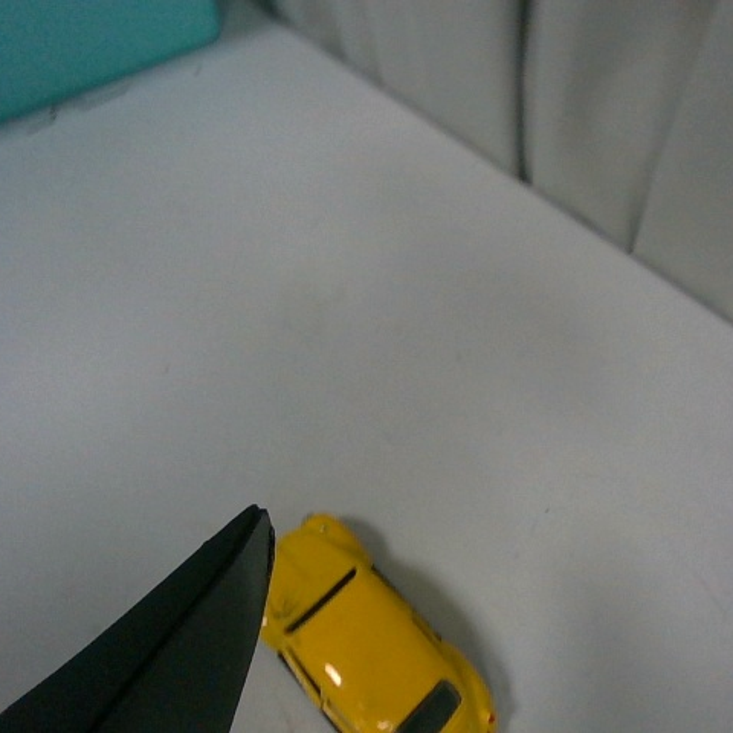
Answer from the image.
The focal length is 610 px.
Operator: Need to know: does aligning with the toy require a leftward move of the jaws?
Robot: Yes
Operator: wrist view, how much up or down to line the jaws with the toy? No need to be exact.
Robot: 10 centimeters down
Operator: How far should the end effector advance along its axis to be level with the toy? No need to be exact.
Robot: About 5 centimeters
